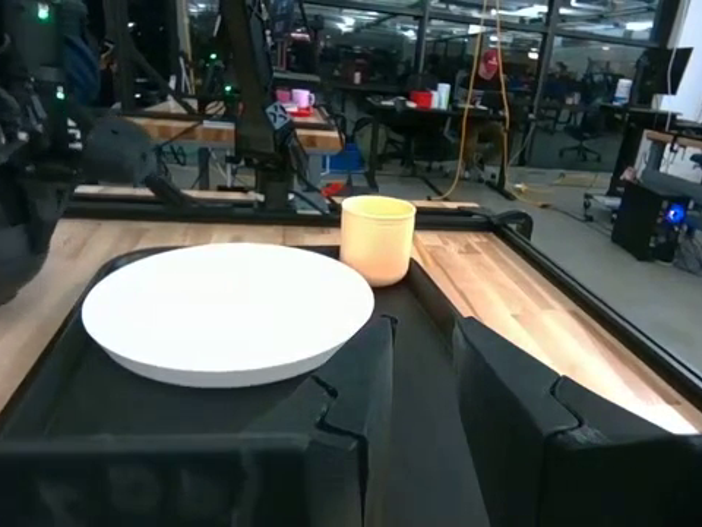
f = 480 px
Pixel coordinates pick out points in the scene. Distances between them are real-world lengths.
The vector from point (x=559, y=31) to point (x=562, y=122) has a length of 760 mm.
Between point (x=487, y=395) and point (x=123, y=169), the one lying at greater depth is point (x=123, y=169).
Taking depth into account, point (x=123, y=169) and point (x=299, y=253) are 212 mm apart.
